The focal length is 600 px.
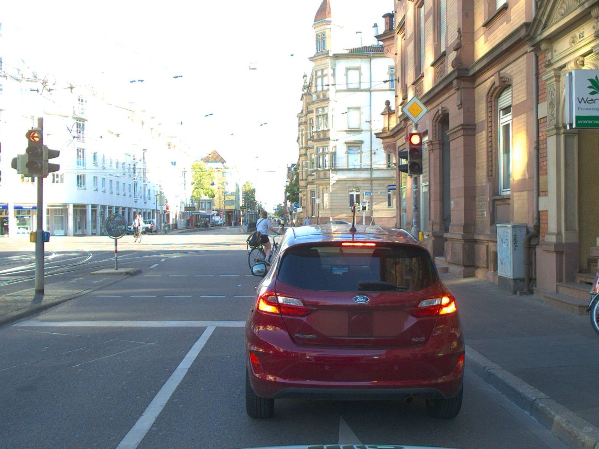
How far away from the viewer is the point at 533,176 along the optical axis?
11299 millimetres

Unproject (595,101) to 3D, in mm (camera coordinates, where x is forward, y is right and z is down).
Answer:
(7472, 3726, -1476)

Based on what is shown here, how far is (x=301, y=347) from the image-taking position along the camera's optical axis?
166 inches

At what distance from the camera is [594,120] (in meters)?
7.53

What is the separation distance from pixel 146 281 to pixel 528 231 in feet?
29.7

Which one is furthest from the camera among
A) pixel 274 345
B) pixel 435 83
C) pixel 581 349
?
pixel 435 83

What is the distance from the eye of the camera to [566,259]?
10020 millimetres

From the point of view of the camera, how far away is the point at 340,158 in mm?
62729

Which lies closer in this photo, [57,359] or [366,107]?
[57,359]

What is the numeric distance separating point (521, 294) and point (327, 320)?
7.87 m

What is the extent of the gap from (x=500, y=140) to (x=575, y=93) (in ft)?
19.9

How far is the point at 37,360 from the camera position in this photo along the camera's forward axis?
6686 millimetres

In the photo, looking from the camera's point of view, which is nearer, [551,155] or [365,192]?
[551,155]

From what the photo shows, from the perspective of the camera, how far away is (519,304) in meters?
9.93

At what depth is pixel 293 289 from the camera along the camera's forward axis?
4.30 meters

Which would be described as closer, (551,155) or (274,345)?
(274,345)

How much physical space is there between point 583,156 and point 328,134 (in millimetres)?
52768

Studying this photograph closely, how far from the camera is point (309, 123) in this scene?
229 feet

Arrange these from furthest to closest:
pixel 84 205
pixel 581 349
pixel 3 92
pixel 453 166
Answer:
pixel 84 205
pixel 3 92
pixel 453 166
pixel 581 349

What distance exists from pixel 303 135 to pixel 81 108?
26690mm

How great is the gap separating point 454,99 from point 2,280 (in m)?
12.1

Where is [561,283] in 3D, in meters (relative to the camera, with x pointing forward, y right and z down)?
(10.01, 4.41, 0.95)

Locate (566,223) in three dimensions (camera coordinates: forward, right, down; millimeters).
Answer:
(10020, 4496, -11)
